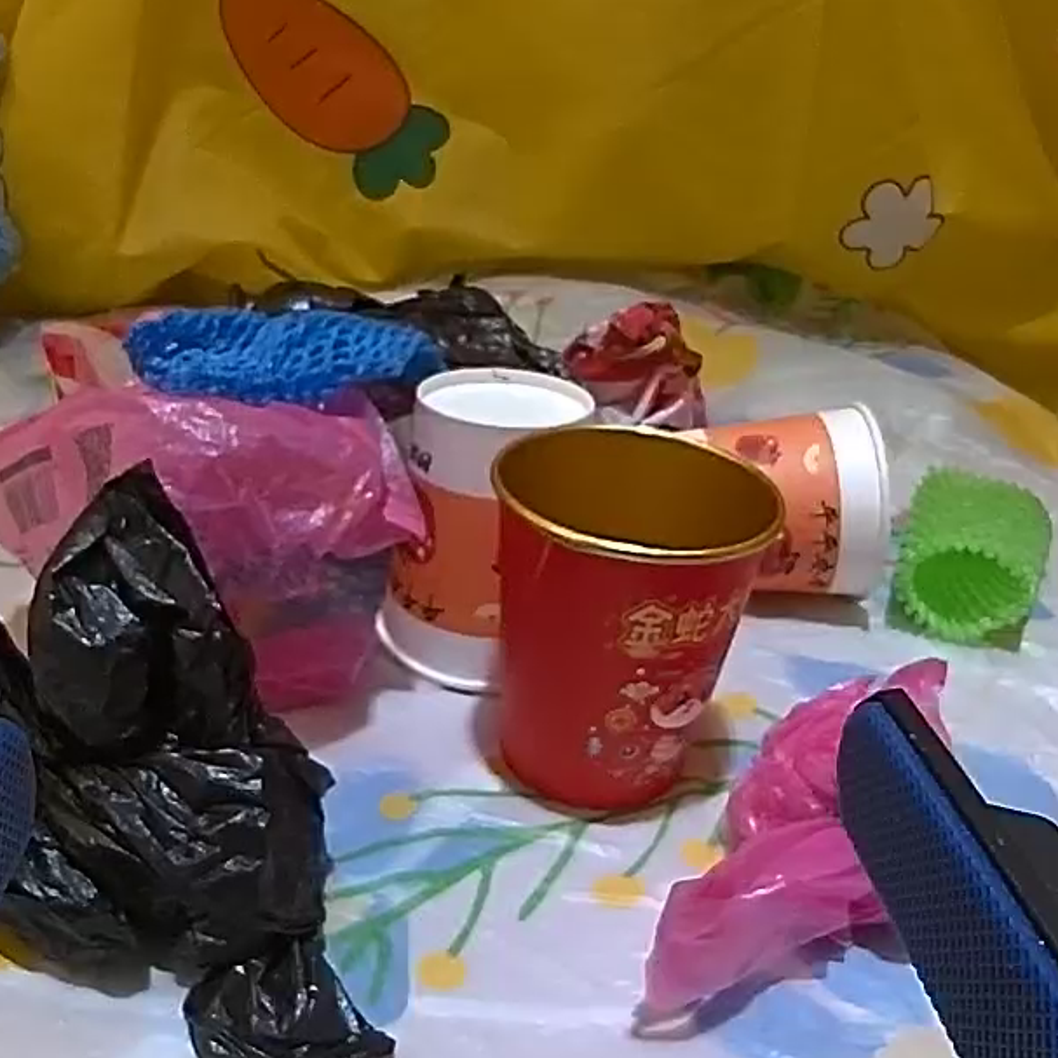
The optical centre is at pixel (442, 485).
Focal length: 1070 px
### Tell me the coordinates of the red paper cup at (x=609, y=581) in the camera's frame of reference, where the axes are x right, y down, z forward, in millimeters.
(38, 33, 229)

